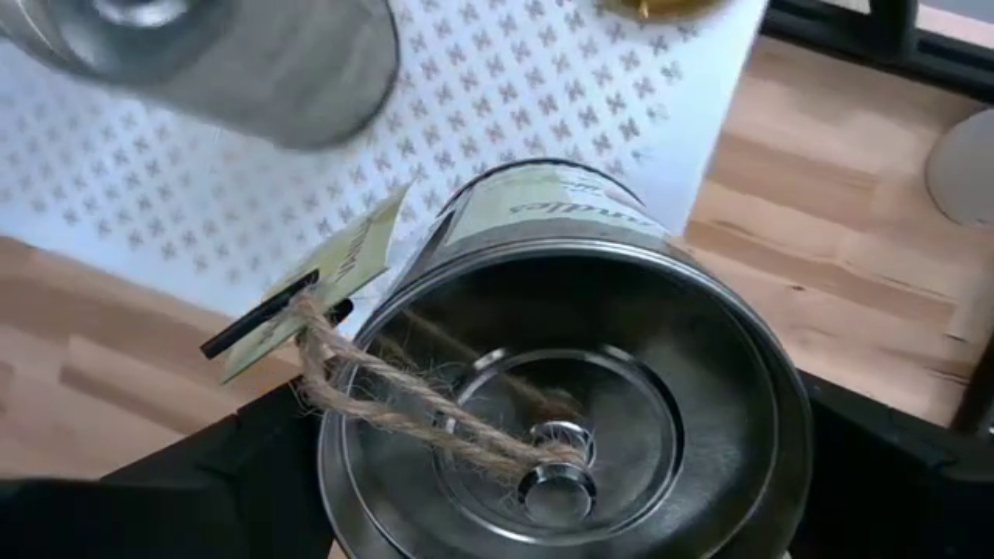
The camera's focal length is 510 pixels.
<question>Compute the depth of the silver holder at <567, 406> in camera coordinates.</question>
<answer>Approx. 3.1 inches</answer>
